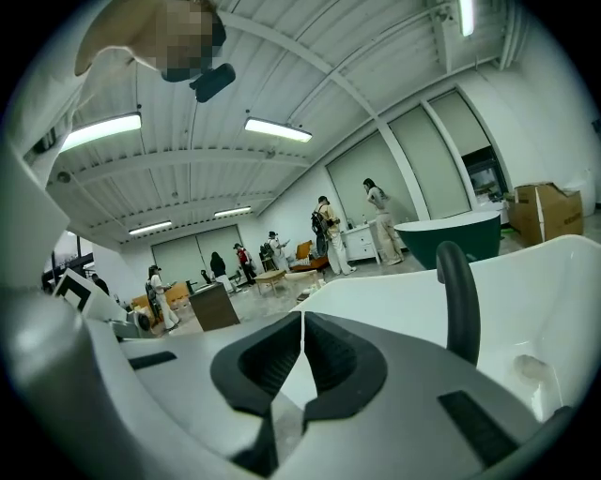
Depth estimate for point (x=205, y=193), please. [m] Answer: 3.086 meters
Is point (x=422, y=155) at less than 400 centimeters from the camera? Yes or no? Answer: yes
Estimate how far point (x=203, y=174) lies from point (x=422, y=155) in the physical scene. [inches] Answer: 165.7 inches
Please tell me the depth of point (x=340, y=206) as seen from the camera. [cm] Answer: 335.5 centimeters
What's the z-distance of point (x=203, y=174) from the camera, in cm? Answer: 241.1 centimeters
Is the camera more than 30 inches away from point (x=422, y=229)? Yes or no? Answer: yes
